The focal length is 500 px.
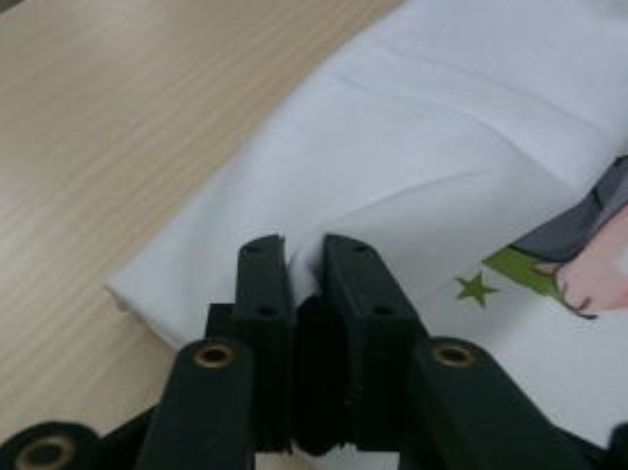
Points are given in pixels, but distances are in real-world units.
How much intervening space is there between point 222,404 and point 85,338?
0.440ft

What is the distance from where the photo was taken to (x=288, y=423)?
0.261 ft

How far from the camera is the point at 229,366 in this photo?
6.7 cm

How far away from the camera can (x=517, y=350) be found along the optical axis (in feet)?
0.500

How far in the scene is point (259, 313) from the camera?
0.077m

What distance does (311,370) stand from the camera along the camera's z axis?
8.7 cm

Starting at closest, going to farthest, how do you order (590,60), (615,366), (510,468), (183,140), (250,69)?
1. (510,468)
2. (615,366)
3. (590,60)
4. (183,140)
5. (250,69)

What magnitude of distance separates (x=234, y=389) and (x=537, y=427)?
0.117 feet

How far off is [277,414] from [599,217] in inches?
5.88

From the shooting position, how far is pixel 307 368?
88 mm

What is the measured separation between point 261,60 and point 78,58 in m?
0.127

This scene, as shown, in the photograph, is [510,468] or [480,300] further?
[480,300]

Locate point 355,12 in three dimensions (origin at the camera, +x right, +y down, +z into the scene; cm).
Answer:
(2.3, -13.2, 29.9)

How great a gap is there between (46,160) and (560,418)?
244 mm

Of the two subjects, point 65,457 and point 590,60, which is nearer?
point 65,457

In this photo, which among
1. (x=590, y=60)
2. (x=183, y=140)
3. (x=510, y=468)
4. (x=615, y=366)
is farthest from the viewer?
(x=183, y=140)

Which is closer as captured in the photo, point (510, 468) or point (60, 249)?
point (510, 468)

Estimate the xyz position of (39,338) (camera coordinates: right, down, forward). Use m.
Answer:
(-0.102, 0.039, 0.173)

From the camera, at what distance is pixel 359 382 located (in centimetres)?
7.8

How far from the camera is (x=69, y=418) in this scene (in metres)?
0.152

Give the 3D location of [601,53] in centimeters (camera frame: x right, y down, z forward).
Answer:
(10.7, -6.8, 19.7)

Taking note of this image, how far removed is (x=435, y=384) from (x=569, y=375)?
3.97 inches

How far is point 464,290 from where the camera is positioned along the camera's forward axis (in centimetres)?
16.6
